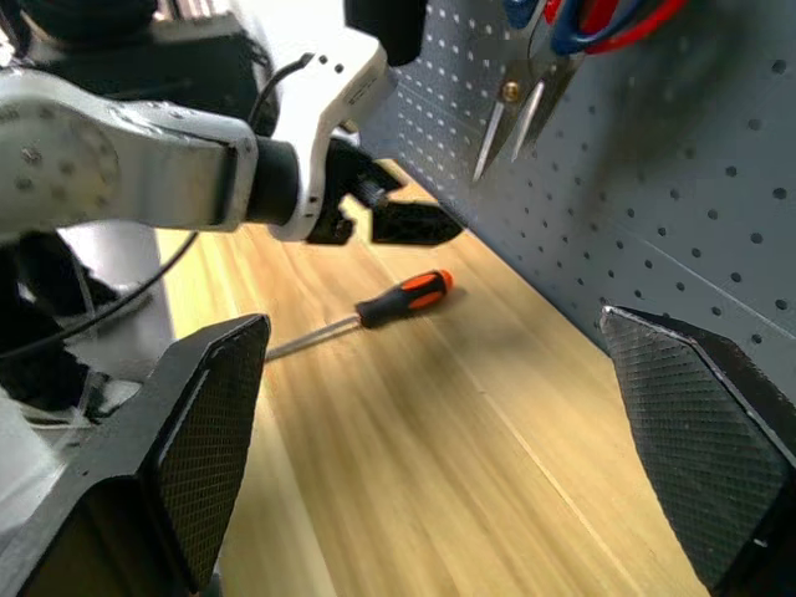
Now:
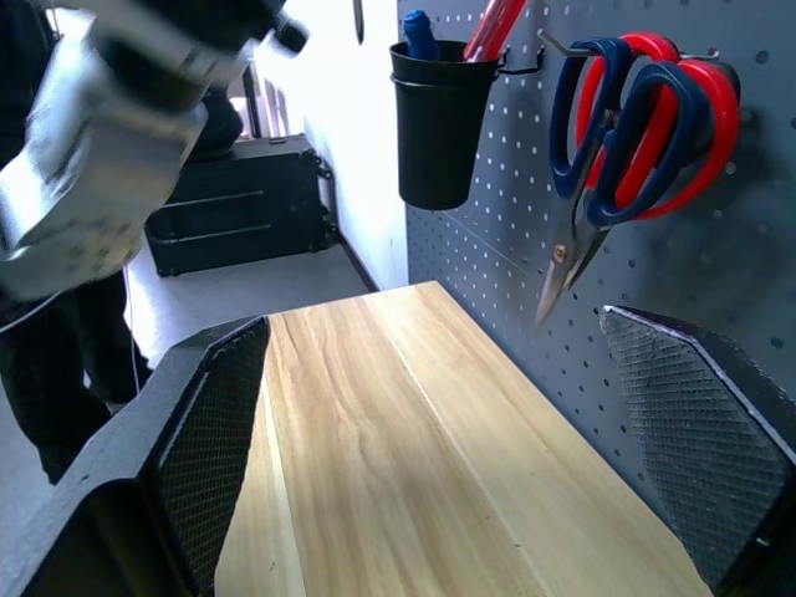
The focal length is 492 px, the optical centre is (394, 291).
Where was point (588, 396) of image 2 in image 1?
[546, 255]
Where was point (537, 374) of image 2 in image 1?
[496, 242]
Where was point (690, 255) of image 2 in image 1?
[653, 92]
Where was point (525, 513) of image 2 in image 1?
[489, 364]
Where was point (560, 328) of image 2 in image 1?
[518, 191]
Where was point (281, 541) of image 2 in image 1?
[258, 409]
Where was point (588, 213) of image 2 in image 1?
[550, 41]
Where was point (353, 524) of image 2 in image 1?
[327, 388]
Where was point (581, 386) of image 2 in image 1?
[539, 247]
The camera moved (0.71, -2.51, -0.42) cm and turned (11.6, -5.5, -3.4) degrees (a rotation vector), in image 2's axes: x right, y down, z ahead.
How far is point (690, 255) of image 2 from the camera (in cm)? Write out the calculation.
Match in image 1: (653, 92)
Lens distortion: small
Corrected for the turn = (653, 92) rotated by (-11.6, 5.5, 3.4) degrees = (708, 209)
Parallax in y = 209 - 255 = -46 px
Pixels from centre = 209 - 291 = -82 px
Depth = (focal length × move down - pixels from centre × move ahead) / parallax = (492 × (-2.51) - (-82) × (-0.42)) / (-46) = (-1234.92 - 34.44) / (-46) = -1269.36 / (-46) = 27.6 cm
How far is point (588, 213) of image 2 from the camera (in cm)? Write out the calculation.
Match in image 1: (550, 41)
Lens distortion: small
Corrected for the turn = (550, 41) rotated by (-11.6, 5.5, 3.4) degrees = (601, 160)
Parallax in y = 160 - 213 = -53 px
Pixels from centre = 160 - 291 = -131 px
Depth = (focal length × move down - pixels from centre × move ahead) / parallax = (492 × (-2.51) - (-131) × (-0.42)) / (-53) = (-1234.92 - 55.02) / (-53) = -1289.94 / (-53) = 24.3 cm
